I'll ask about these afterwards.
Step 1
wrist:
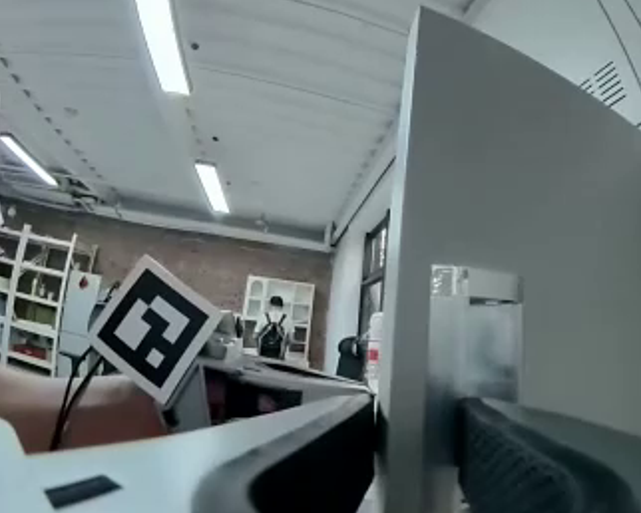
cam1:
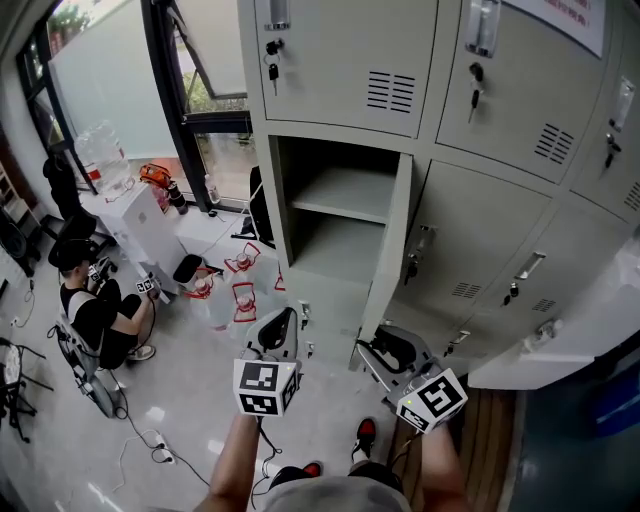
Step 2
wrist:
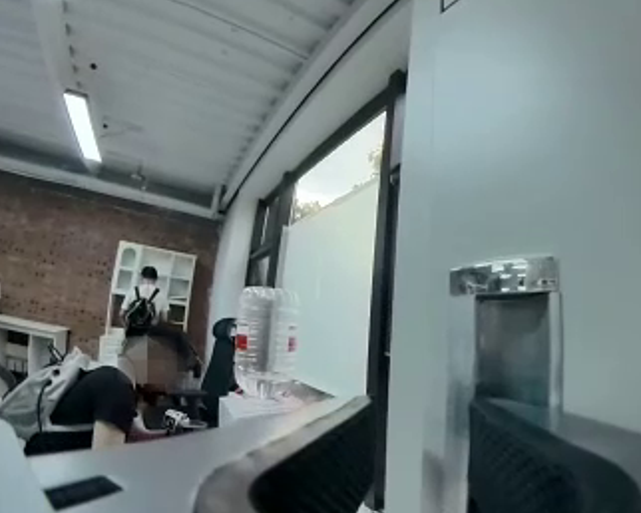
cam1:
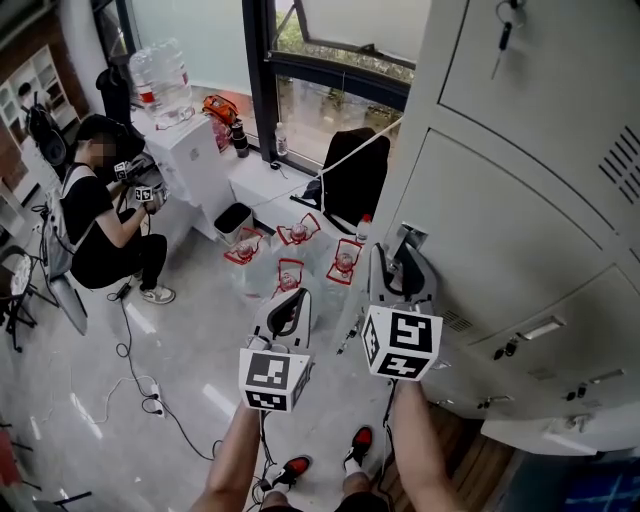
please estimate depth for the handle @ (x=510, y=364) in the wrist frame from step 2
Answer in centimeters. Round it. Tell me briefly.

Roughly 9 centimeters from the viewpoint.

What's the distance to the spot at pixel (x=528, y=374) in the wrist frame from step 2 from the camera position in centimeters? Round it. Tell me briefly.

Roughly 8 centimeters from the viewpoint.

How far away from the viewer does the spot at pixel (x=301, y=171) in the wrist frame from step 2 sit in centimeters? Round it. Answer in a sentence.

That's 278 centimeters.

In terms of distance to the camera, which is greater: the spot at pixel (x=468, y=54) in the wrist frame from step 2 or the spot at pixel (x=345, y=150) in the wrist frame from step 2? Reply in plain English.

The spot at pixel (x=345, y=150) in the wrist frame from step 2, I'd say.

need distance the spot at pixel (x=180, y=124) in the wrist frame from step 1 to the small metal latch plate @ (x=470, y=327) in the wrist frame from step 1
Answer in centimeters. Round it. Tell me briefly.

Estimated: 325 centimeters.

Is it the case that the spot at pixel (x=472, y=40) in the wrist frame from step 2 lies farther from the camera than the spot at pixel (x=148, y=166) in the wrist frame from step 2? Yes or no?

No.

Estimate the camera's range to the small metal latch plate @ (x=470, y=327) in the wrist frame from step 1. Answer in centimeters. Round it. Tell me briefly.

About 9 centimeters.

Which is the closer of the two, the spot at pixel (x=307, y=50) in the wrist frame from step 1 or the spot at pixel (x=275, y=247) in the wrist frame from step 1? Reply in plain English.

The spot at pixel (x=307, y=50) in the wrist frame from step 1, by the look of it.

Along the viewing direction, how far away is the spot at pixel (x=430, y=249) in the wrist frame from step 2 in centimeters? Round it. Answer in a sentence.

The camera is 12 centimeters from the spot at pixel (x=430, y=249) in the wrist frame from step 2.

